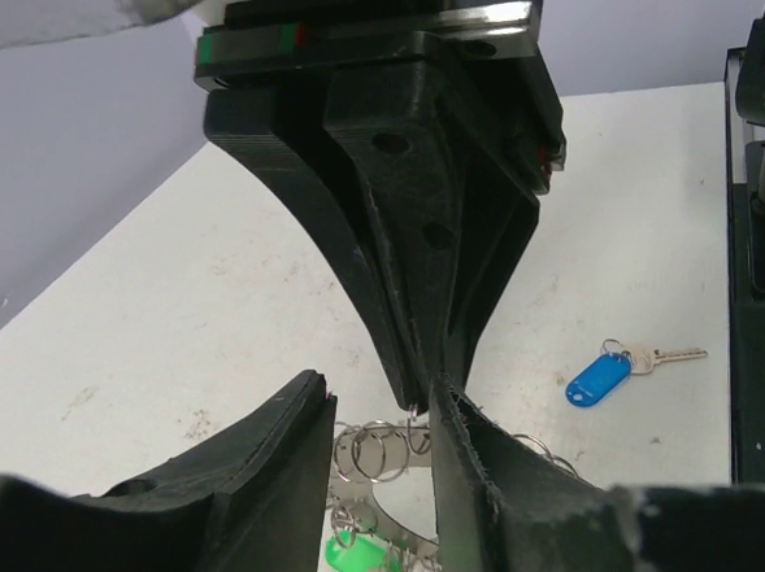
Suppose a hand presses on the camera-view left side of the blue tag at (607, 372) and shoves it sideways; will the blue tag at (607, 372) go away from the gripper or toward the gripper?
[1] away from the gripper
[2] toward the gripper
[1] away from the gripper

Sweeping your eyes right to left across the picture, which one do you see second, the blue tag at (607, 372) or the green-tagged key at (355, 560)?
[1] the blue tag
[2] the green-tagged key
[2] the green-tagged key

